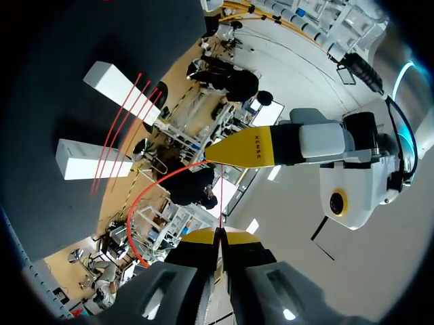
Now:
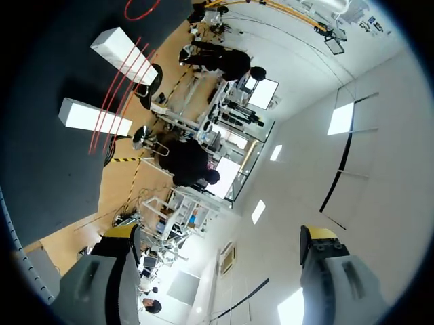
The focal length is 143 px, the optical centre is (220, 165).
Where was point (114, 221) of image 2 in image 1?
[107, 227]
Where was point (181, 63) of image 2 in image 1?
[188, 77]
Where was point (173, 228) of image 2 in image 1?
[165, 237]
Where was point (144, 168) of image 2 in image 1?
[142, 180]
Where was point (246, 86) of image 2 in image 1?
[251, 106]
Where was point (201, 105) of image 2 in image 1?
[205, 119]
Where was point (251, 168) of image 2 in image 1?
[248, 184]
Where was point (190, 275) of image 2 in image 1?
hidden
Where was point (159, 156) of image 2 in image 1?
[157, 172]
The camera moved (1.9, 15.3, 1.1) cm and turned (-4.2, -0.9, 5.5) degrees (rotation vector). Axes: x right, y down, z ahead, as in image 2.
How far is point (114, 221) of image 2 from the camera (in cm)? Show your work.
In image 1: (107, 227)
Lens distortion: too large to triangulate
Depth by eye: about 185.5 cm
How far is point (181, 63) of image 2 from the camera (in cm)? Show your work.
In image 1: (188, 77)
Lens distortion: too large to triangulate
Depth by eye: about 165.2 cm
